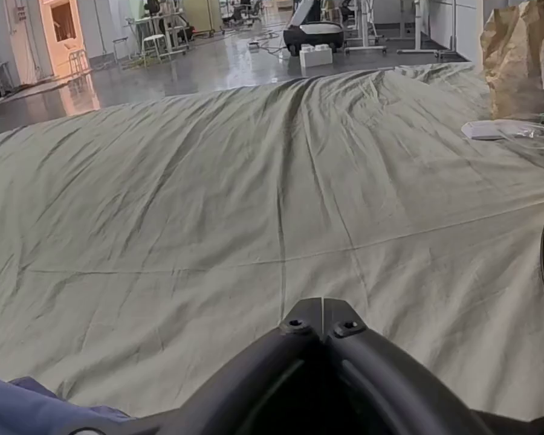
- further back: pixel [386, 8] or pixel [112, 317]: Pixel [386, 8]
- pixel [217, 149] vs pixel [535, 164] farther: Pixel [217, 149]
- Distance (pixel [285, 50], pixel [123, 12]): 397.9 cm
- pixel [123, 12] camera depth: 564.9 cm
- pixel [112, 317] distance from pixel [535, 164]: 59.2 cm
- farther from viewpoint pixel [342, 181] vs pixel [285, 50]: Pixel [285, 50]
- true distance pixel [217, 149] to pixel [342, 181]: 26.4 cm
